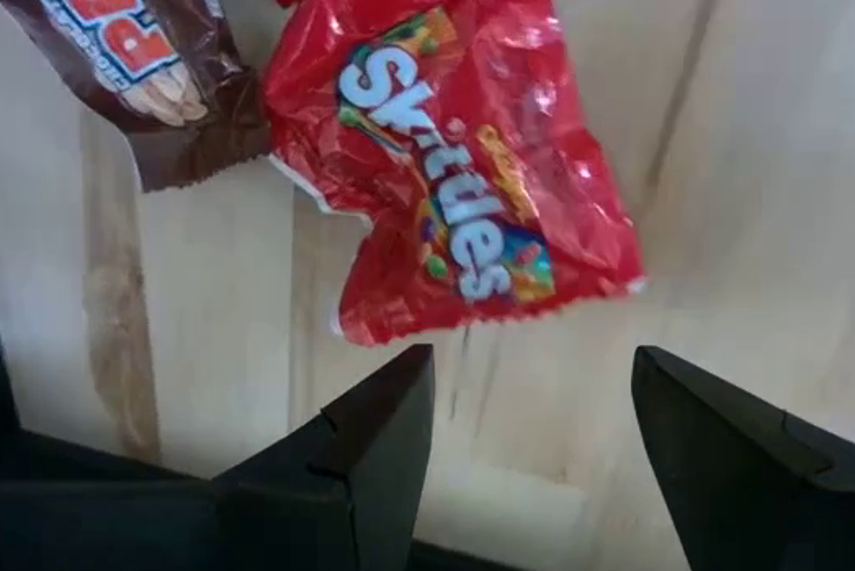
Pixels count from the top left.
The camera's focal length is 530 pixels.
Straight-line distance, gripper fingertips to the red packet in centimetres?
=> 4.5
